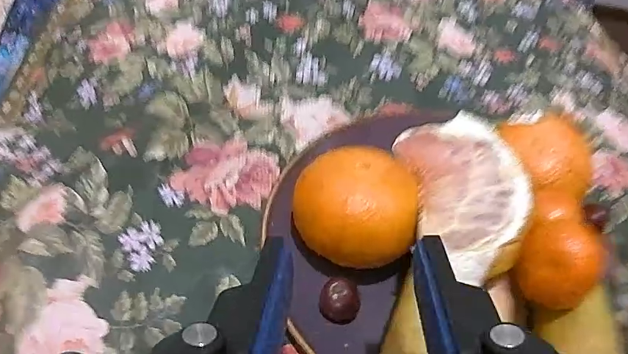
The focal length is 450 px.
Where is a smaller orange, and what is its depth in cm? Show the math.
Pixel: (356, 200)
Opposite edges: (291, 207), (419, 207)
Apparent size = 419 - 291 = 128 px
Actual size ≈ 5.7 cm
Distance from the camera = focal length × actual size / apparent size = 450 × 5.7 / 128 = 20.0 cm
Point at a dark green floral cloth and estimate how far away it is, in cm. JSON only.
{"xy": [91, 220], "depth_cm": 19.2}
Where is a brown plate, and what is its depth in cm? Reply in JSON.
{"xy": [344, 353], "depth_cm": 17.4}
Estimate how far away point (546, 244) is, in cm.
16.3
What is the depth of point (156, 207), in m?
0.216
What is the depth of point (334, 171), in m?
0.201
